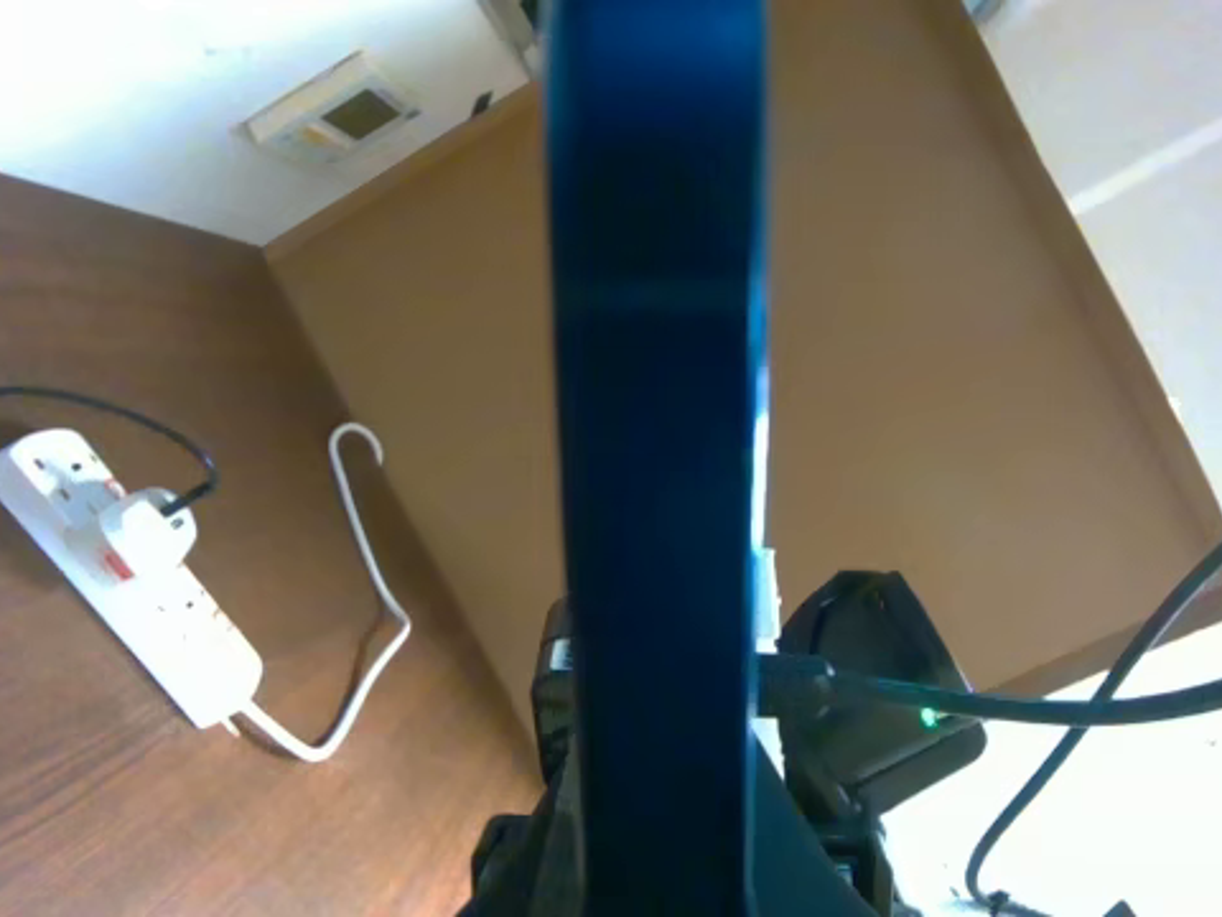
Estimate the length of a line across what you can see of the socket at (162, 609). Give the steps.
Actual size ≈ 20.6 cm
Endpoints: (16, 440), (244, 705)
Apparent size = √((244 - 16)² + (705 - 440)²) = 350 px
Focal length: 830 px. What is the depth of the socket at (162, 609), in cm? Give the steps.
Depth = focal length × actual size / apparent size = 830 × 20.6 / 350 = 48.9 cm
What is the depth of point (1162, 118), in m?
1.713
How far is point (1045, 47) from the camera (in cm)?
171.9
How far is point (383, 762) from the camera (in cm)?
68.5
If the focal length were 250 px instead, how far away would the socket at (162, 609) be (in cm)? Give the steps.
Depth = focal length × actual size / apparent size = 250 × 20.6 / 350 = 14.7 cm
